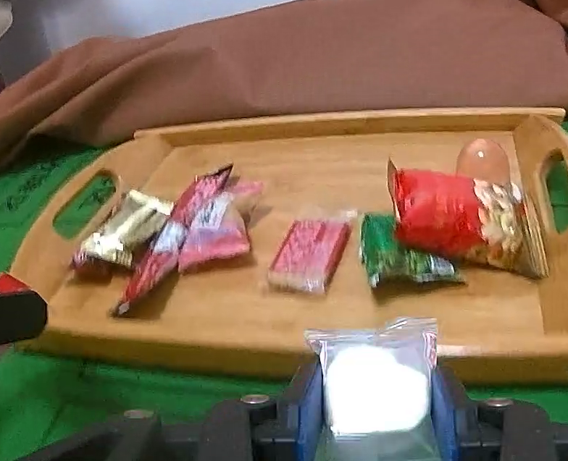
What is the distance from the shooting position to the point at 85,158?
0.557 meters

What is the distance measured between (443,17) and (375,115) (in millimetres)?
176

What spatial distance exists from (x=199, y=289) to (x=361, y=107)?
0.747 ft

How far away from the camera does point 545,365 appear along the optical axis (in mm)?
202

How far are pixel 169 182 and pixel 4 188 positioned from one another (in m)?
0.250

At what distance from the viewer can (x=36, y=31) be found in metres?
1.145

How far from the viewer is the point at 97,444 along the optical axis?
83mm

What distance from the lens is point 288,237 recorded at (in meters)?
0.320

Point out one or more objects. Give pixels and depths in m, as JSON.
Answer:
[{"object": "gold pack", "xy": [128, 228], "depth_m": 0.347}, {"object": "pink pack", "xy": [215, 234], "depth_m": 0.317}, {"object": "white packet", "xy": [374, 389], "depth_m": 0.134}, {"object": "red bag", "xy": [461, 219], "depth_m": 0.256}, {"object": "red wafer", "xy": [309, 255], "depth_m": 0.302}, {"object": "red stick", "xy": [172, 241], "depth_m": 0.329}]

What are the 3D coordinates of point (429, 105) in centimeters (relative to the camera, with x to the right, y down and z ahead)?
(11.9, -10.6, 43.4)

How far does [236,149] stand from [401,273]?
0.235 m

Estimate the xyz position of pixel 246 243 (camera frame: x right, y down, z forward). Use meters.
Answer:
(-0.022, 0.007, 0.311)

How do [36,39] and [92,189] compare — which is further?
[36,39]

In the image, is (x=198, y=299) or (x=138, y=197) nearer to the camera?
(x=198, y=299)

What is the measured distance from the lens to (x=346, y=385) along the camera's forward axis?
0.136 metres

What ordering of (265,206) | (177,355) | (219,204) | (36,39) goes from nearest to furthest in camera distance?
(177,355) < (219,204) < (265,206) < (36,39)

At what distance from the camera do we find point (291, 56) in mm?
502

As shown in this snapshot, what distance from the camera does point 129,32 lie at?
1087mm
